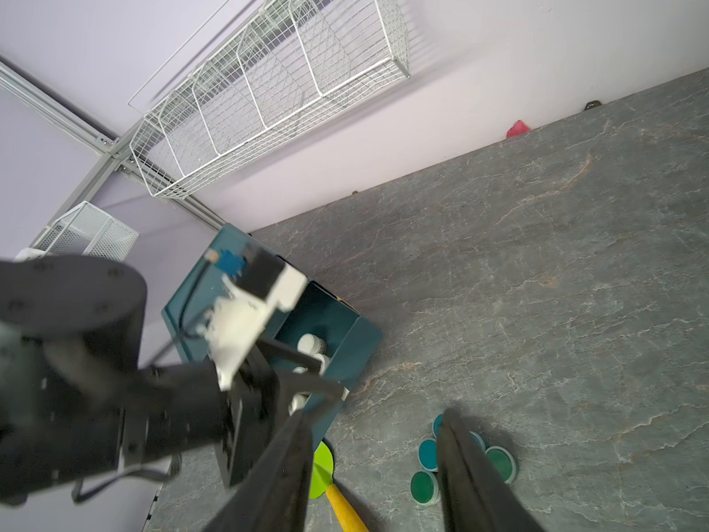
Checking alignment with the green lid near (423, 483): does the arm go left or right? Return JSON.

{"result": "right"}

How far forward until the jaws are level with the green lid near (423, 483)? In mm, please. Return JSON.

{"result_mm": 157}

